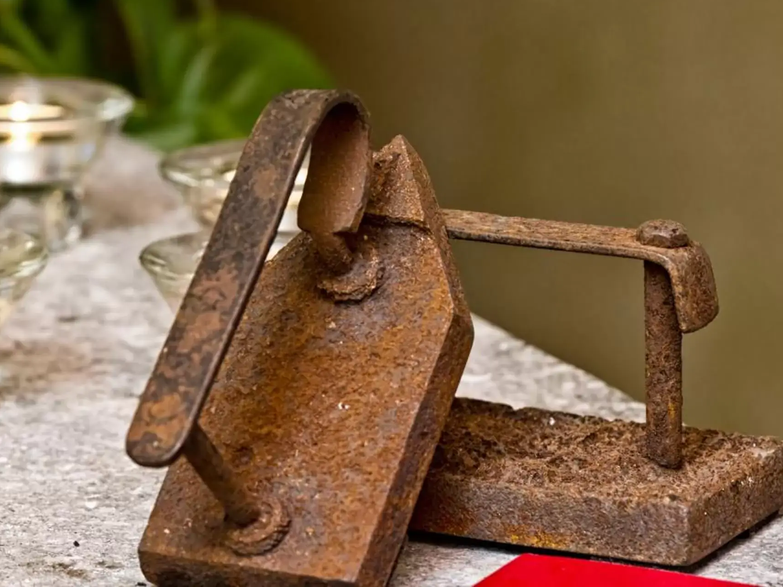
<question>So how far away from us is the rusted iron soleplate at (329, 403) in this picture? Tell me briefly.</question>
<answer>About 71.0 cm from the camera.</answer>
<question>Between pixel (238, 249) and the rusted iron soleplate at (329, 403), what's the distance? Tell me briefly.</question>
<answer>Looks like 6.4 cm.</answer>
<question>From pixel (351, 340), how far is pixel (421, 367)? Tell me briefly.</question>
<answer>2.3 cm or so.</answer>
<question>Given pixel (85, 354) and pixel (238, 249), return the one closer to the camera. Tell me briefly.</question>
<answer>Pixel (238, 249), I think.</answer>
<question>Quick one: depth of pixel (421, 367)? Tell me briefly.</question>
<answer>Close to 70.6 cm.</answer>
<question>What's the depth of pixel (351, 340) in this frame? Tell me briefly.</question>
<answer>Pixel (351, 340) sits about 71.8 cm away.</answer>
